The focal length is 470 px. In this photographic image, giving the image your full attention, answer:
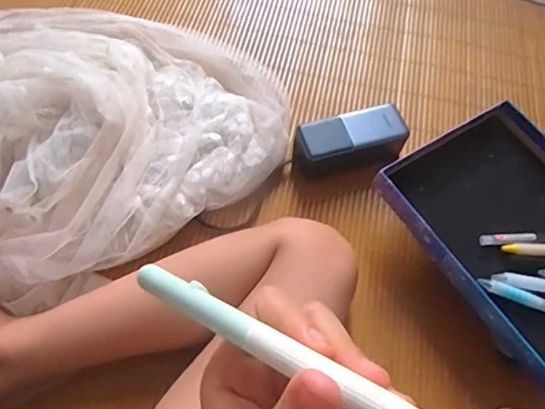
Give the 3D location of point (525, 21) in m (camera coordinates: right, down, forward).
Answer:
(0.400, -0.291, 0.736)

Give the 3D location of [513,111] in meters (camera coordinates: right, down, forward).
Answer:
(0.277, -0.108, 0.542)

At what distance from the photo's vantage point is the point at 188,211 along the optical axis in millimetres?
506

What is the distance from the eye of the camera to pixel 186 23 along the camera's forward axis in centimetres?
67.9

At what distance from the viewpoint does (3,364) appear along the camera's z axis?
0.42 m

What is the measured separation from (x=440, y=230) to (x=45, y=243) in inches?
15.51

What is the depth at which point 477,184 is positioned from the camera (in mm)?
520

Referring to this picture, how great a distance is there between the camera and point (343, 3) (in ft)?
2.38

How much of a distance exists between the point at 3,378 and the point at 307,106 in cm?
45.2

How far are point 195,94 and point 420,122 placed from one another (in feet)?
0.98

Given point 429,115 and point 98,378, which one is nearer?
point 98,378

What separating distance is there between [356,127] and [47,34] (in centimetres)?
44.7

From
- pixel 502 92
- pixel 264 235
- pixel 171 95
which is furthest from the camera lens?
pixel 502 92

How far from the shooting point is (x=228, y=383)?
175mm

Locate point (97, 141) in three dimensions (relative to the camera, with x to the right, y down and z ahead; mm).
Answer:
(-183, -67, 485)

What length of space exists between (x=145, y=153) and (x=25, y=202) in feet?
0.43

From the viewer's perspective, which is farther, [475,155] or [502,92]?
[502,92]

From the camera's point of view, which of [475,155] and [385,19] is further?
[385,19]

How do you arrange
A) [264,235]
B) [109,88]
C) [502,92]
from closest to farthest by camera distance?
[264,235] → [109,88] → [502,92]

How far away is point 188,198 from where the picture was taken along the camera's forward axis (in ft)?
1.66

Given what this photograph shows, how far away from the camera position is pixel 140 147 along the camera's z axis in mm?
522

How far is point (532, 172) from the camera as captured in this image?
0.53 metres

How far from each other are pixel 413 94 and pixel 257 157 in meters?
0.25
